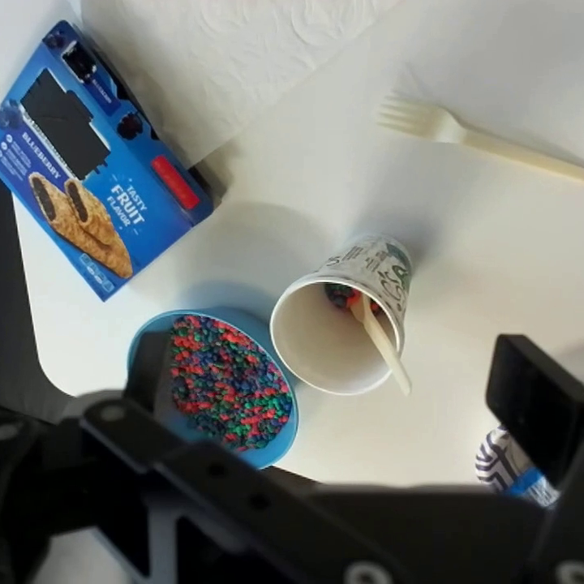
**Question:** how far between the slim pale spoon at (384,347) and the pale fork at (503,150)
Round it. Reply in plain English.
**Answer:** Best guess: 16cm.

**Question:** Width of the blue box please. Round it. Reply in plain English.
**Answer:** 20cm or so.

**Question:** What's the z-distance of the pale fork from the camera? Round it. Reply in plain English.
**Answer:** It's roughly 41cm from the lens.

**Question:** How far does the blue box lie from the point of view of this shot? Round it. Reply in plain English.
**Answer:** 52cm, roughly.

